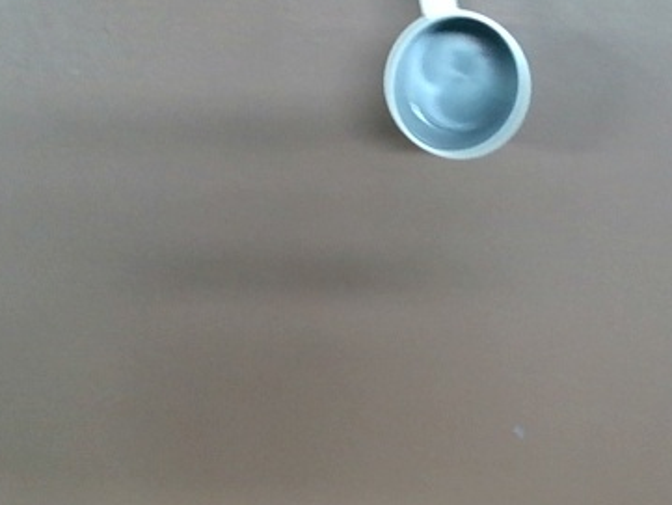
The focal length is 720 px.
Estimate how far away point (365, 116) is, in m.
0.52
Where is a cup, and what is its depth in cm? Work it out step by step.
Position in the image: (455, 73)
Edge pixels: (404, 30), (509, 138)
Size in the image = √((509 − 404)² + (138 − 30)²) = 151 px
Actual size ≈ 9.7 cm
Depth = focal length × actual size ÷ size in the image = 720 × 9.7 ÷ 151 = 46.3 cm
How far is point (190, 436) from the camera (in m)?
0.61
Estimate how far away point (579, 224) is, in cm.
52.7
